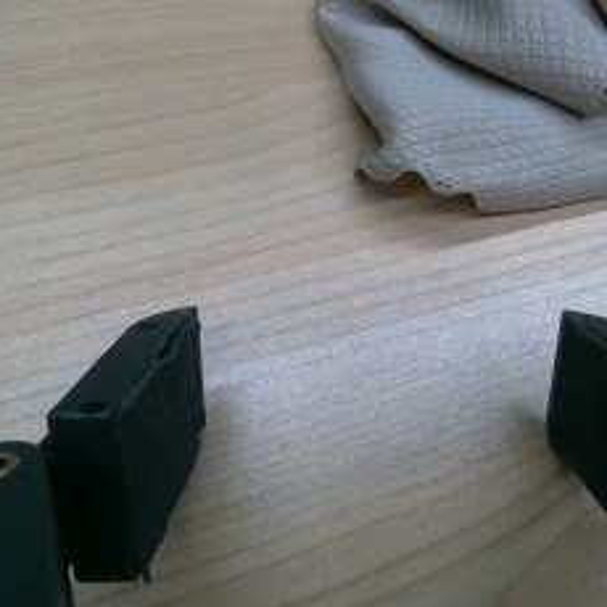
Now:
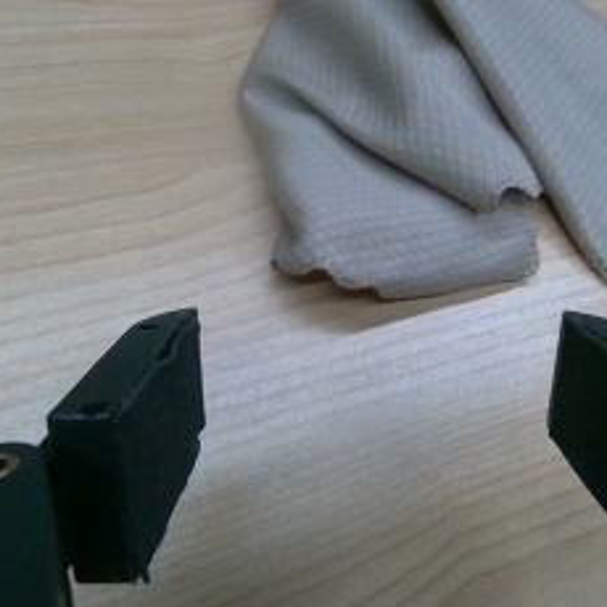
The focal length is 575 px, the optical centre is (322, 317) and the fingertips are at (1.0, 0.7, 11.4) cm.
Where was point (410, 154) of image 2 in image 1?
[507, 55]
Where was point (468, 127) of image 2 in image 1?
[574, 22]
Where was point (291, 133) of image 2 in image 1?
[373, 41]
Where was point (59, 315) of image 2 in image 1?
[129, 229]
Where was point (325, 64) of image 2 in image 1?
out of view
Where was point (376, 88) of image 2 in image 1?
out of view
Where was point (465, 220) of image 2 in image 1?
[571, 125]
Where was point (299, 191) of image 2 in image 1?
[386, 92]
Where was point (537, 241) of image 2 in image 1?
out of view
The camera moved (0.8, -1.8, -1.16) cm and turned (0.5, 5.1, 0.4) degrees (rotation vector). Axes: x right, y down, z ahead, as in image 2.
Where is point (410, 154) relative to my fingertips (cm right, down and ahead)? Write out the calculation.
Match in image 1: (507, 55)
Lens distortion: small
Corrected for the turn = (507, 55) rotated by (-0.5, -5.1, -0.4) degrees = (450, 66)
Shift in y = 66 - 154 = -88 px
Pixels from centre = 66 - 317 = -251 px
Depth = (focal length * move down - pixels from centre * move ahead) / shift = (575 * (-1.8) - (-251) * (-1.16)) / (-88) = (-1035 - 291.16) / (-88) = -1326.16 / (-88) = 15.1 cm
Right of the camera = (x - centre x) * depth / focal length = (410 - 322) * 15.1 / 575 = 2.3 cm
Down from the camera = (y - centre y) * depth / focal length = (154 - 317) * 15.1 / 575 = -4.3 cm
From the fingertips = (right, down, depth) - fingertips = (2.3, -4.3, 15.1) - (1.0, 0.7, 11.4) = (1.3, -5.0, 3.7) cm
Would the fingertips close on that exact spot? no
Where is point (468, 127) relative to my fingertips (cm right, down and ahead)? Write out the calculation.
Match in image 1: (574, 22)
Lens distortion: small
Corrected for the turn = (574, 22) rotated by (-0.5, -5.1, -0.4) degrees = (512, 37)
Shift in y = 37 - 127 = -90 px
Pixels from centre = 37 - 317 = -280 px
Depth = (focal length * move down - pixels from centre * move ahead) / shift = (575 * (-1.8) - (-280) * (-1.16)) / (-90) = (-1035 - 324.8) / (-90) = -1359.8 / (-90) = 15.1 cm
Right of the camera = (x - centre x) * depth / focal length = (468 - 322) * 15.1 / 575 = 3.8 cm
Down from the camera = (y - centre y) * depth / focal length = (127 - 317) * 15.1 / 575 = -5.0 cm
From the fingertips = (right, down, depth) - fingertips = (3.8, -5.0, 15.1) - (1.0, 0.7, 11.4) = (2.8, -5.7, 3.7) cm
Would the fingertips close on that exact spot? no
